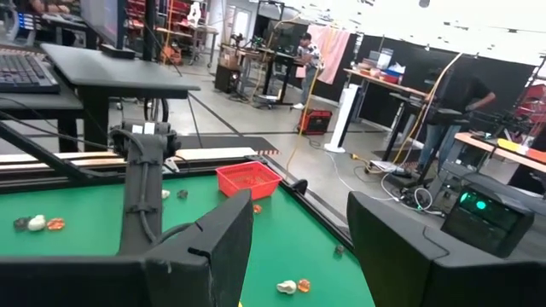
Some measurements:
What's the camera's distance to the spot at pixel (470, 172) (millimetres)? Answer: 2927 mm
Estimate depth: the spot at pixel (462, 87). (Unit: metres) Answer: 3.189 m
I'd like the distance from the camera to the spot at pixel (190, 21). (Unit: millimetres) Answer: 5234 mm
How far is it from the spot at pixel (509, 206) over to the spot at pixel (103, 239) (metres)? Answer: 2.909 m
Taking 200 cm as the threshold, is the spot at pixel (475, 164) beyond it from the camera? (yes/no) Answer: yes
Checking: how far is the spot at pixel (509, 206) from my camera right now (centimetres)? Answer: 229.6 cm
